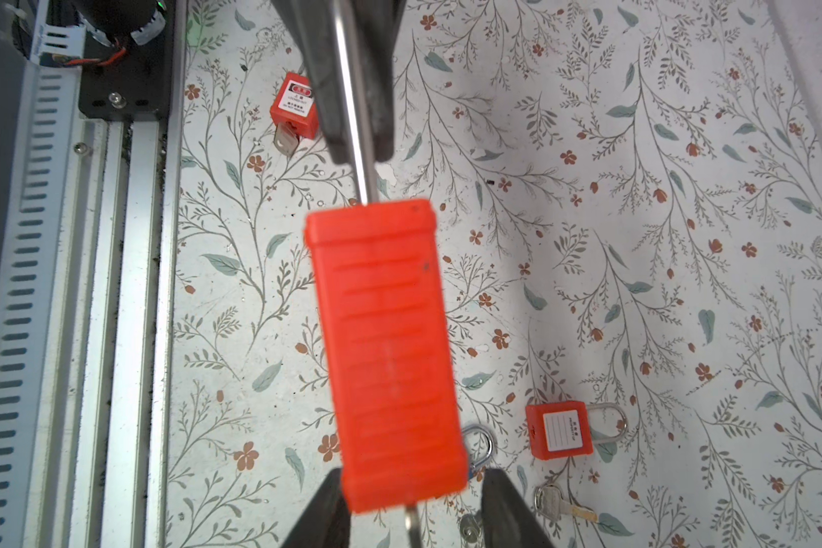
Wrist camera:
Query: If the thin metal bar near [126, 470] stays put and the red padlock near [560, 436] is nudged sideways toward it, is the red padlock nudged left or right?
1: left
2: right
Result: 1: left
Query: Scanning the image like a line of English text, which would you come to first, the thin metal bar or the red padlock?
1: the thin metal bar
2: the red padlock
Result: 1: the thin metal bar
